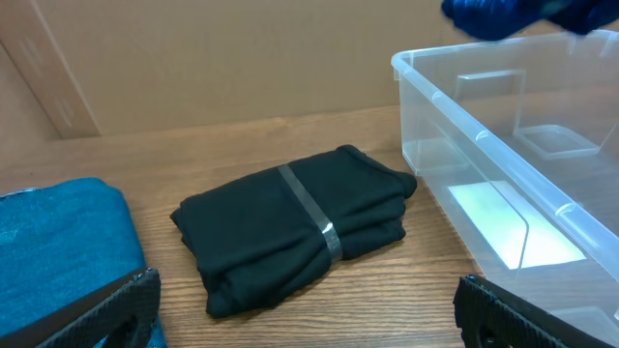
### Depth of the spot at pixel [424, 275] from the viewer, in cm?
28.4cm

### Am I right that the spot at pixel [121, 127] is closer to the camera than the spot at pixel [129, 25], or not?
no

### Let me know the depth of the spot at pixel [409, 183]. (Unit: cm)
34.5cm

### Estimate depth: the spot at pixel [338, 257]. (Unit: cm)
29.4cm

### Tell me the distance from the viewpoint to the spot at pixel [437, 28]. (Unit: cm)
54.1cm

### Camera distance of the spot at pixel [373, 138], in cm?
50.6cm

